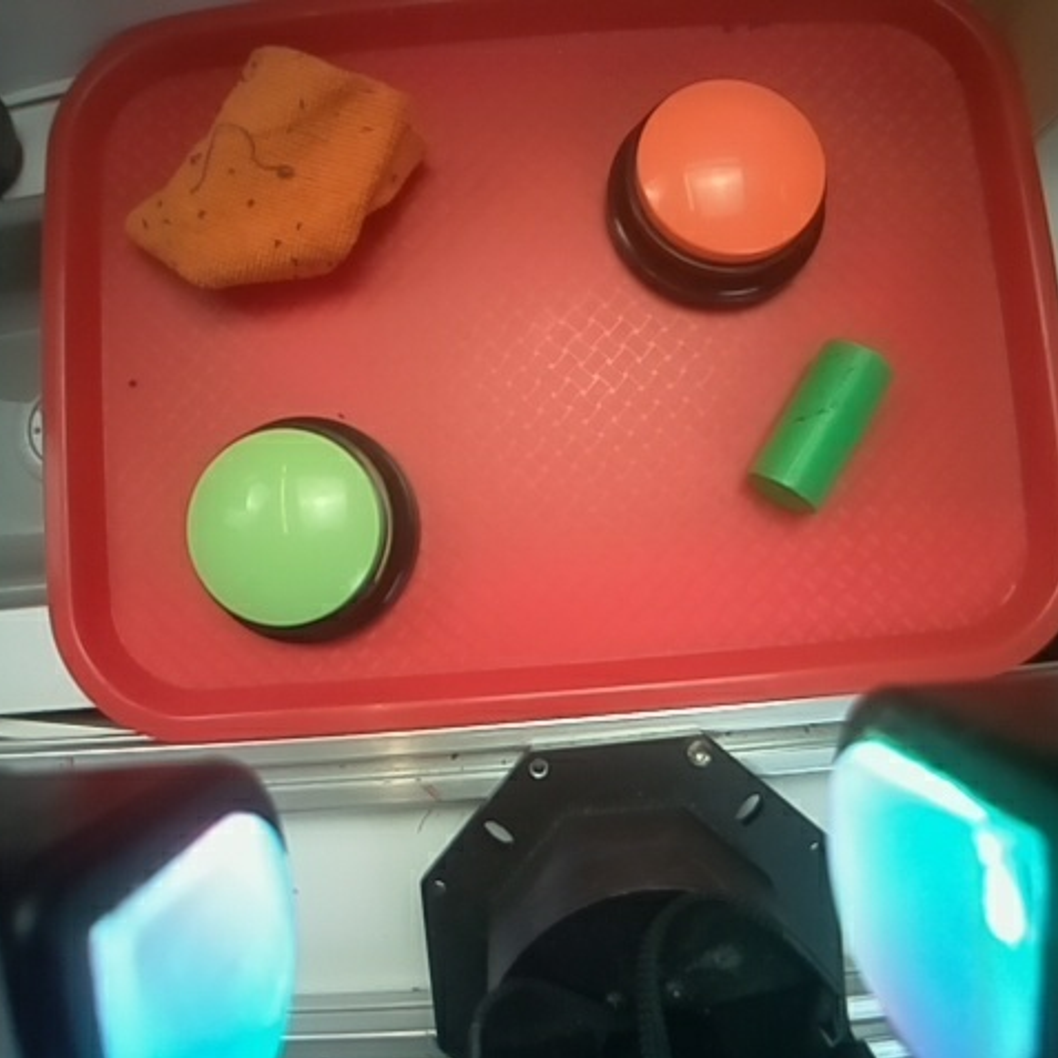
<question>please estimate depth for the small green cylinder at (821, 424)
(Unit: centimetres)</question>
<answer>That's 27.4 cm.</answer>
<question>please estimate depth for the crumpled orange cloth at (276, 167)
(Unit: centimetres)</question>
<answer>That's 25.9 cm.</answer>
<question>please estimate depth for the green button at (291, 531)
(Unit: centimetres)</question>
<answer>That's 25.8 cm.</answer>
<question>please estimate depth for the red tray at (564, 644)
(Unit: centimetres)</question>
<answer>That's 29.2 cm.</answer>
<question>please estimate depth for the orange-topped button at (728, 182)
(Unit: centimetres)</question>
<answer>That's 26.7 cm.</answer>
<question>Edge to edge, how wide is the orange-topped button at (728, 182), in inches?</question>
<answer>About 2.8 in across.</answer>
